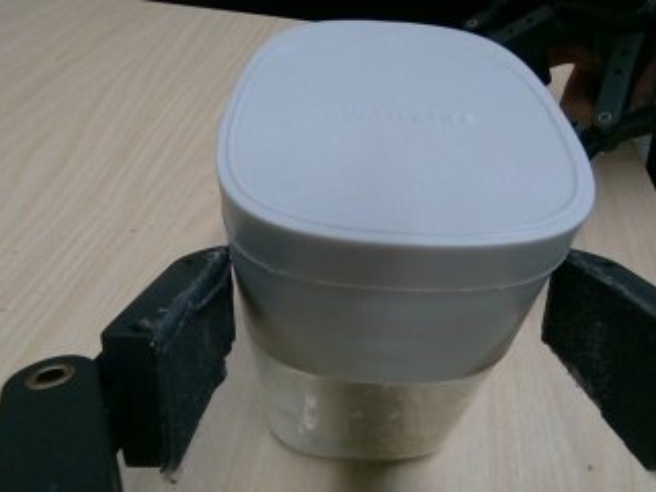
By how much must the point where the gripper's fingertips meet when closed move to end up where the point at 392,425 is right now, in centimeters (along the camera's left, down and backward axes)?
(-0.3, 4.4, -1.4)

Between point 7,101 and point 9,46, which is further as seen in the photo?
point 9,46

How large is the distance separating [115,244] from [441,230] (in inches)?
7.65

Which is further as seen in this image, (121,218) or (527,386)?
(121,218)

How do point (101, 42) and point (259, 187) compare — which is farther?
point (101, 42)

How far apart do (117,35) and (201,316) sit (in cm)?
38.4

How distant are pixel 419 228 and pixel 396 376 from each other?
34 millimetres

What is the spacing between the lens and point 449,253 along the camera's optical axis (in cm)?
6.8

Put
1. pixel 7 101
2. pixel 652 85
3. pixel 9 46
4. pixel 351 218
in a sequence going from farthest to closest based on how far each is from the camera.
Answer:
pixel 9 46, pixel 7 101, pixel 652 85, pixel 351 218

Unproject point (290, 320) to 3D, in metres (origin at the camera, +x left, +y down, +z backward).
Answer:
(0.007, 0.013, -0.080)

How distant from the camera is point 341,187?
7.0cm

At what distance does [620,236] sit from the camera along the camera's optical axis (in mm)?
231

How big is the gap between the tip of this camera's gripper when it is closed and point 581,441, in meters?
0.110

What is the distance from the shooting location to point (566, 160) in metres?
0.082

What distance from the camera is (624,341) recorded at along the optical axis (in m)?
0.074

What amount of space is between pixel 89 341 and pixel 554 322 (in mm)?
173

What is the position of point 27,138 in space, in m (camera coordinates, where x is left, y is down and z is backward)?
(0.182, -0.065, -0.278)

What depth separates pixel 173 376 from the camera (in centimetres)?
6.8

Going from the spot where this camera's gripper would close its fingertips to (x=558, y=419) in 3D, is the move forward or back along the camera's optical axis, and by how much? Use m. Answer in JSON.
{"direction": "forward", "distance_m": 0.050}

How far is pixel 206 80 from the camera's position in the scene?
33.0 centimetres

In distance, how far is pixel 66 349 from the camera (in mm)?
182

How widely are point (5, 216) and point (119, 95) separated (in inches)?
4.81

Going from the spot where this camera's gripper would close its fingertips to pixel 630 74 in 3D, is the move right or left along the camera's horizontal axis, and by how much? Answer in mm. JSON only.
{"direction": "right", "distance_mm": 112}

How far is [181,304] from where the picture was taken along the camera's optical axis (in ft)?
0.239

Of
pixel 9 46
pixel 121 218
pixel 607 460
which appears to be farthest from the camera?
pixel 9 46

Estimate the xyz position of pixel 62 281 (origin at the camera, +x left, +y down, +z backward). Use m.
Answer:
(0.119, 0.016, -0.205)

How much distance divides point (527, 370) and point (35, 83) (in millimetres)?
362
